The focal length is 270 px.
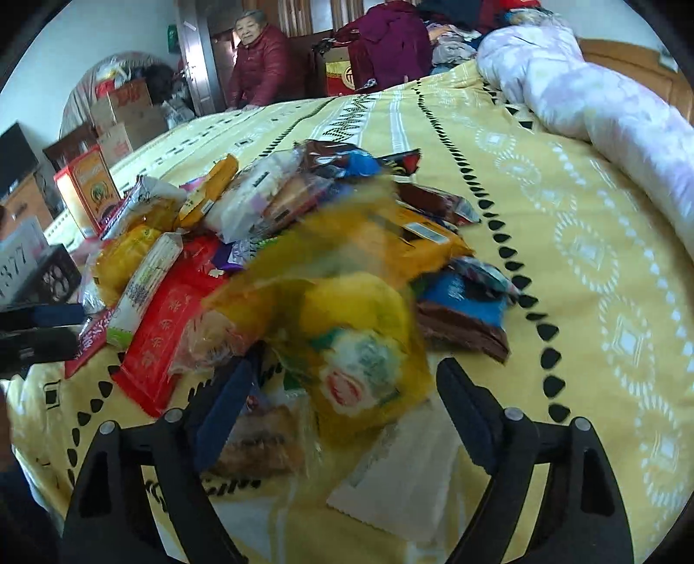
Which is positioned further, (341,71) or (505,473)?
(341,71)

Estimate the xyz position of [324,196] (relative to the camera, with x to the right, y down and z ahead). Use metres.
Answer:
(-0.018, -0.071, 0.198)

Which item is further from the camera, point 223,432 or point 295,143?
point 295,143

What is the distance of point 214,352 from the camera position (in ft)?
0.415

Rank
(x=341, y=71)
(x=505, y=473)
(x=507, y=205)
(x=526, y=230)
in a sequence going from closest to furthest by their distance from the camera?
(x=505, y=473) < (x=526, y=230) < (x=507, y=205) < (x=341, y=71)

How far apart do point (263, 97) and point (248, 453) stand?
1374 millimetres

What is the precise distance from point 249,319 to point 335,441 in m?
0.076

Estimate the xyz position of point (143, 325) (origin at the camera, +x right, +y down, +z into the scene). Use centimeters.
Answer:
(-15.9, 2.9, 16.2)

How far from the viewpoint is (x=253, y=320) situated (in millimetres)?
113

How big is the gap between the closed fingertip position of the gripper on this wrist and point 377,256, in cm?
6.1

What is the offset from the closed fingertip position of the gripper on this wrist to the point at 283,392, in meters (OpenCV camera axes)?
(-0.039, 0.025, 0.017)

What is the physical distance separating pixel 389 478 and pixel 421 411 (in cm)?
4.0

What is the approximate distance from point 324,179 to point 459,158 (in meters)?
0.261

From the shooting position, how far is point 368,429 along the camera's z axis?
0.124m

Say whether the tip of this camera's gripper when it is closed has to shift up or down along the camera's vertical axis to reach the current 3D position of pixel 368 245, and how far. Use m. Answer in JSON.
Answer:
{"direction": "up", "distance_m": 0.062}

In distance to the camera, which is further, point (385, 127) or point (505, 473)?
point (385, 127)

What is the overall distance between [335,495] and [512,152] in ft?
1.594

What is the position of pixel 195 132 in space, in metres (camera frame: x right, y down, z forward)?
(-0.554, -0.570, 0.735)

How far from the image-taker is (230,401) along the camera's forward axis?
0.082 meters

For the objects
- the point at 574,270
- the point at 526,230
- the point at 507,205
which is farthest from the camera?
the point at 507,205

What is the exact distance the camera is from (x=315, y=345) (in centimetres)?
10.8

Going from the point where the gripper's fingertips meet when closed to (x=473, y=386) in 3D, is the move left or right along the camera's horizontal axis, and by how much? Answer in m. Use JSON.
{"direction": "right", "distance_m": 0.044}

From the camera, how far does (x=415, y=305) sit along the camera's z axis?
0.145 metres

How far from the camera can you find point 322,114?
0.634m

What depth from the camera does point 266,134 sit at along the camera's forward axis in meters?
0.534

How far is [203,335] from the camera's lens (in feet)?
0.414

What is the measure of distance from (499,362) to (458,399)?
81mm
